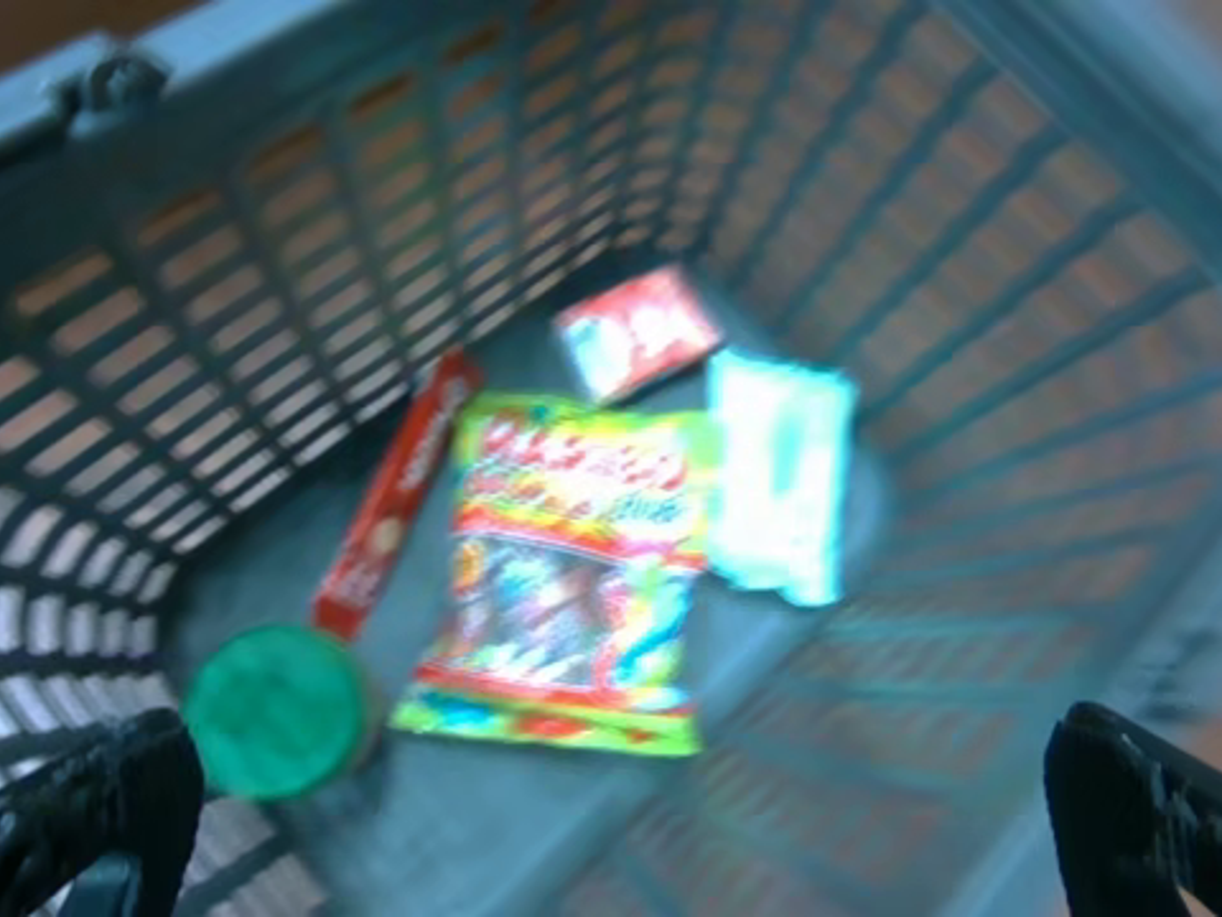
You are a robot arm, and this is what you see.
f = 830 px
Question: gripper aperture needed for the colourful snack packet @ (635, 332), in mm?
Answer: It's about 55 mm across.

